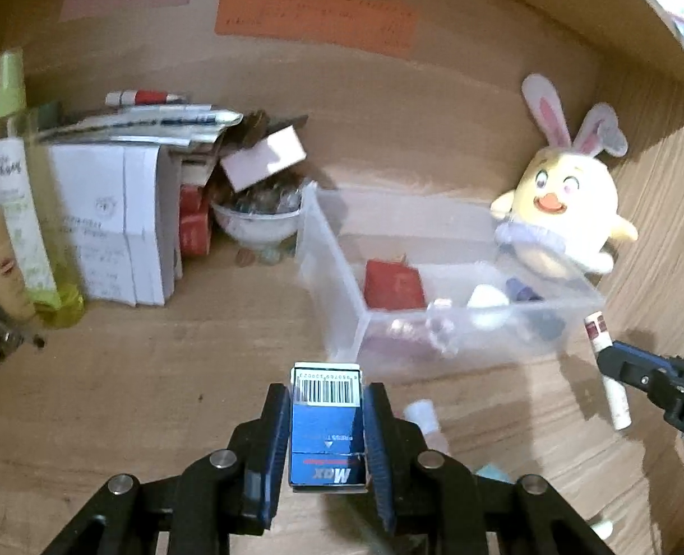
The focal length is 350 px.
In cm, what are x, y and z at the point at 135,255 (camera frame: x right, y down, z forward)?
(-15.1, -1.9, 22.1)

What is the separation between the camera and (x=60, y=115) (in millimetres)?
250

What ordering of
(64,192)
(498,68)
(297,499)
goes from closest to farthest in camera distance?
(297,499), (64,192), (498,68)

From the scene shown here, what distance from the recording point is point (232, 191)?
11.85 inches

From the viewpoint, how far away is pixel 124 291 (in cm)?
24.0

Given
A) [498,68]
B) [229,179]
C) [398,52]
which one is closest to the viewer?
[229,179]

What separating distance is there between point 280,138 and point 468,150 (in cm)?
26.1

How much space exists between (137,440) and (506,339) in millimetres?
267

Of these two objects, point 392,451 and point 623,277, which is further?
point 623,277

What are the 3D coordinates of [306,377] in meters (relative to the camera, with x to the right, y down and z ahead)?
(-0.013, 0.037, 0.123)

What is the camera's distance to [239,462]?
7.0 cm

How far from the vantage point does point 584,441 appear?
8.46 inches

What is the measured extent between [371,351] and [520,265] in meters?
0.264

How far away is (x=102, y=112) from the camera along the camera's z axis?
0.267 metres

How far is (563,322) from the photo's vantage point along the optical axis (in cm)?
25.5

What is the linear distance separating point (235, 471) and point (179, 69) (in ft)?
1.189

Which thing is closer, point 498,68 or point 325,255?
point 325,255

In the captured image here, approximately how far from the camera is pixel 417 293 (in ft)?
1.028

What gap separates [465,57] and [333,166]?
0.217 m

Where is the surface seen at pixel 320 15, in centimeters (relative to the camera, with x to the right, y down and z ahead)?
(-1.8, -27.2, 28.0)

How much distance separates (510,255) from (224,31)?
40.4cm

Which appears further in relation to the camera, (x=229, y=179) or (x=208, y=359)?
(x=229, y=179)

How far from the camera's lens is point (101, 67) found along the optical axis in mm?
242
